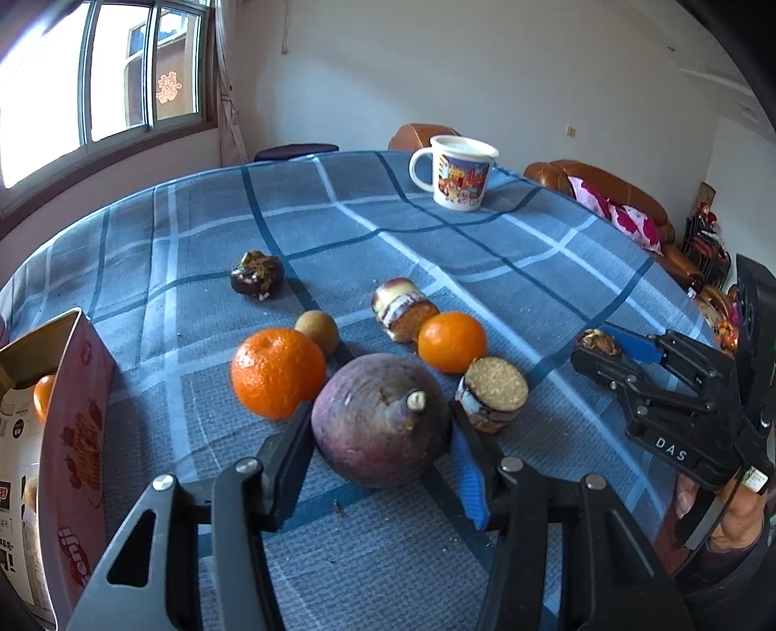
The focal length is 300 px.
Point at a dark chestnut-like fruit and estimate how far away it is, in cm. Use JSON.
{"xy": [257, 279], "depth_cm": 19.6}
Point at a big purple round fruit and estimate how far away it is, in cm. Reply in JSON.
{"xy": [381, 420], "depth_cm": 8.8}
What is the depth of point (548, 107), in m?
1.686
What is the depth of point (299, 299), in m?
0.213
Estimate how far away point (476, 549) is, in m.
0.097
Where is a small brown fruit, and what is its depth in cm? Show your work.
Location: (318, 331)
Edges: (302, 313), (337, 345)
Size in the image = √((337 - 302)² + (345 - 313)²) = 47 px
Physical size ≈ 2.7 cm
Depth = focal length · physical size / size in the image = 300 · 2.7 / 47 = 17.2 cm
